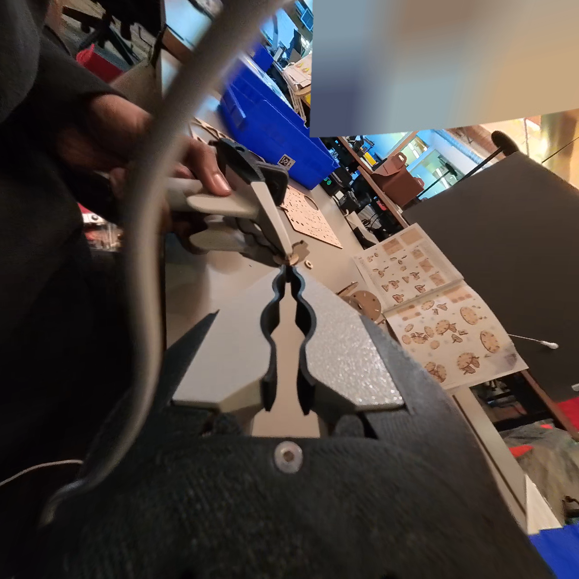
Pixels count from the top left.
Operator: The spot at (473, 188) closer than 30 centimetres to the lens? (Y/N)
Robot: N.
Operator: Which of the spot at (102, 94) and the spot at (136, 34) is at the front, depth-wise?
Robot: The spot at (102, 94).
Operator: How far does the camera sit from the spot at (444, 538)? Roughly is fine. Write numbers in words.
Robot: Four centimetres.
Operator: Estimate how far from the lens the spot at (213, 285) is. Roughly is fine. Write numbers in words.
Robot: Twenty-five centimetres.
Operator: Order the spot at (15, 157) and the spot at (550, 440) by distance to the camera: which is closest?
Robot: The spot at (15, 157).
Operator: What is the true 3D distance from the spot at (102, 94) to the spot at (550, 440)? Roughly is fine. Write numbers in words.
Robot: Two hundred eighty-two centimetres.
